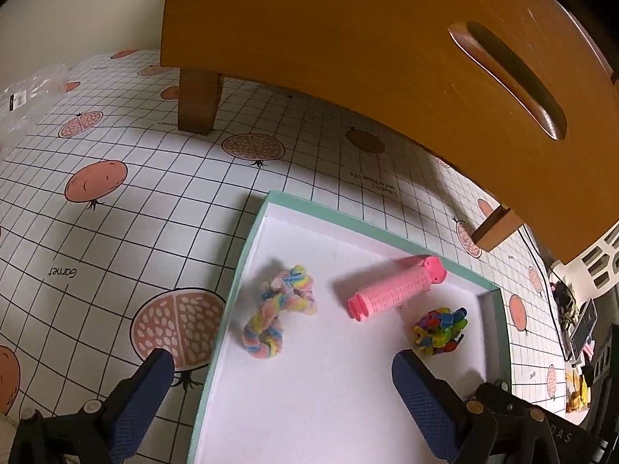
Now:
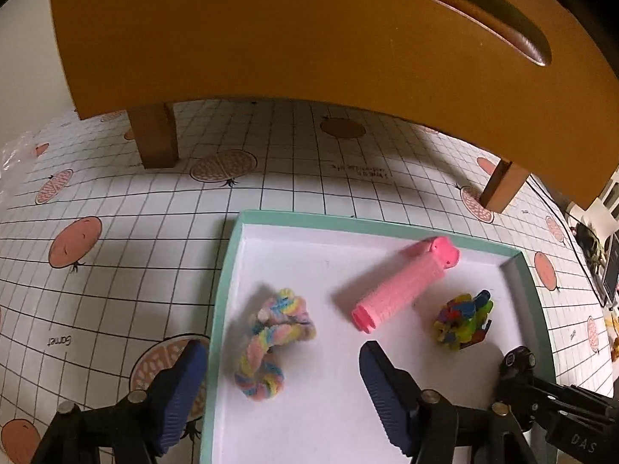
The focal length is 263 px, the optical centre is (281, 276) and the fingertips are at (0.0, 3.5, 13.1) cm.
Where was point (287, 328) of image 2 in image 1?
[297, 298]
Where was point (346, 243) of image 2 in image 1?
[353, 241]
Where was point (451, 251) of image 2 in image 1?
[440, 270]
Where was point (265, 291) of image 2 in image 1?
[276, 265]
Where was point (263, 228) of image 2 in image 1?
[286, 211]
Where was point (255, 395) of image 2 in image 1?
[257, 352]
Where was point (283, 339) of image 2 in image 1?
[291, 308]
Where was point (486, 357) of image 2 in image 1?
[455, 366]
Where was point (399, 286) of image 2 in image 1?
[392, 288]
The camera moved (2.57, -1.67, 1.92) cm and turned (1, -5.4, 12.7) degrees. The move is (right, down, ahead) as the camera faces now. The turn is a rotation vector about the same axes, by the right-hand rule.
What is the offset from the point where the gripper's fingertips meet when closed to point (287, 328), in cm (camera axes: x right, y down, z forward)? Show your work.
Match in image 1: (297, 298)
Lens distortion: small
With the camera's turn undone = (297, 298) rotated by (-1, 5.4, -12.7) degrees = (327, 296)
Disparity in x = 327 − 287 = 40 px
Pixels from centre = 327 − 281 = 46 px
Depth = (focal length × move right − pixels from centre × move ahead) ÷ disparity = (263 × 2.57 − 46 × 1.92) ÷ 40 = (675.91 − 88.32) ÷ 40 = 587.59 ÷ 40 = 14.7 cm
Right of the camera = (x − centre x) × depth ÷ focal length = (287 − 281) × 14.7 ÷ 263 = 0.3 cm
Down from the camera = (y − centre y) × depth ÷ focal length = (328 − 276) × 14.7 ÷ 263 = 2.9 cm
Offset = (right, down, depth) − fingertips = (0.3, 2.9, 14.7) − (0.0, 3.5, 13.1) = (0.3, -0.6, 1.6) cm
Between the fingers? no
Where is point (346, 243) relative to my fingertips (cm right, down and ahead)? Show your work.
Match in image 1: (353, 241)
Lens distortion: small
With the camera's turn undone = (353, 241) rotated by (-1, 5.4, -12.7) degrees = (371, 227)
Disparity in x = 371 − 346 = 25 px
Pixels from centre = 371 − 281 = 90 px
Depth = (focal length × move right − pixels from centre × move ahead) ÷ disparity = (263 × 2.57 − 90 × 1.92) ÷ 25 = (675.91 − 172.8) ÷ 25 = 503.11 ÷ 25 = 20.1 cm
Right of the camera ≈ 5.1 cm
Down from the camera ≈ -2.6 cm
Offset = (right, down, depth) − fingertips = (5.1, -2.6, 20.1) − (0.0, 3.5, 13.1) = (5.1, -6.1, 7.0) cm
Between the fingers? no
